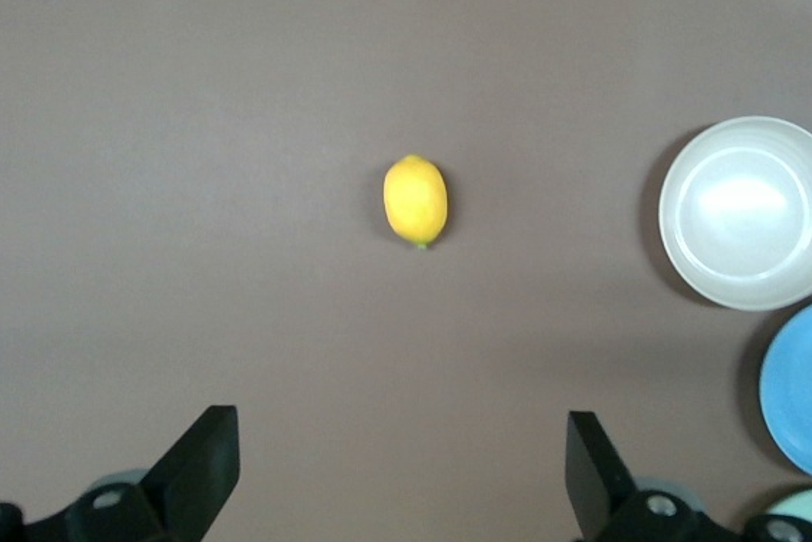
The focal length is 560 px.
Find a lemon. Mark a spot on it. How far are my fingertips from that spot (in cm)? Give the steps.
Where the fingertips would meet: pixel (403, 438), depth ≈ 16.4 cm
Lemon: pixel (413, 186), depth ≈ 52.8 cm
Forward = object depth - fingertip depth = 52.8 - 16.4 = 36.4 cm
Right of the fingertips ≈ -1.4 cm
Down from the fingertips ≈ -10.1 cm
Total distance = √(forward² + right² + down²) = √(36.4² + (-1.4)² + (-10.1)²) = 37.8 cm
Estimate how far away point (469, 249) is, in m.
0.592
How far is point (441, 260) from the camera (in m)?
0.592
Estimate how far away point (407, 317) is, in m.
0.593
